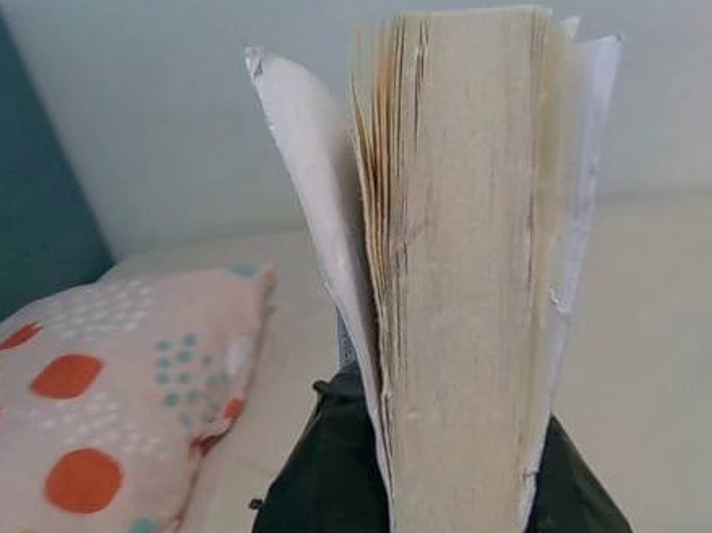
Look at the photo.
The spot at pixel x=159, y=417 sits 23 inches from the camera.
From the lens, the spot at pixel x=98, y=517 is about 20 inches away.
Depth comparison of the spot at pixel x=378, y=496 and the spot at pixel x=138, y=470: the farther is the spot at pixel x=138, y=470.
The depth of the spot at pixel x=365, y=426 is 3 inches.
